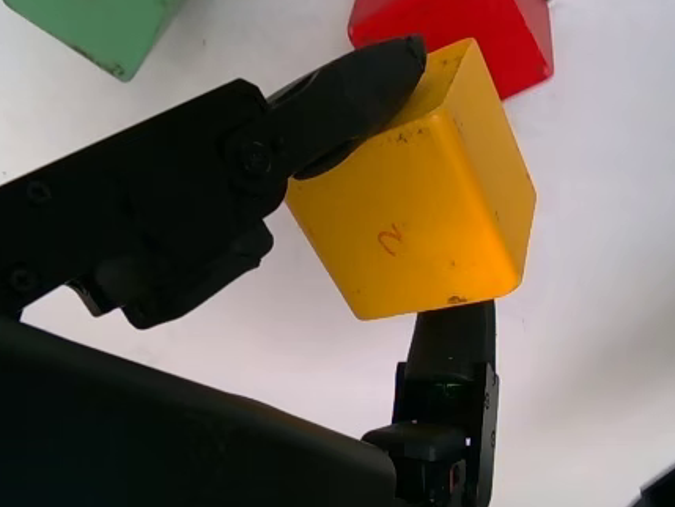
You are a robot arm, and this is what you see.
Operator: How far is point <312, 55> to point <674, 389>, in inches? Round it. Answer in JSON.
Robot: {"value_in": 12}
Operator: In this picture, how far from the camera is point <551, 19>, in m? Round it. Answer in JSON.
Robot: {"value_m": 0.23}
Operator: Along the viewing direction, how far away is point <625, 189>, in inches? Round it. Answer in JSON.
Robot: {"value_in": 11}
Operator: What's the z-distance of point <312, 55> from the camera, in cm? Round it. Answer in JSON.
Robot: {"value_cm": 26}
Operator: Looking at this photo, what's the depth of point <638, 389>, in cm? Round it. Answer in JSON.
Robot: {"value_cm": 39}
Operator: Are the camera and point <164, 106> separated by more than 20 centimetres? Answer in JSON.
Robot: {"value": true}
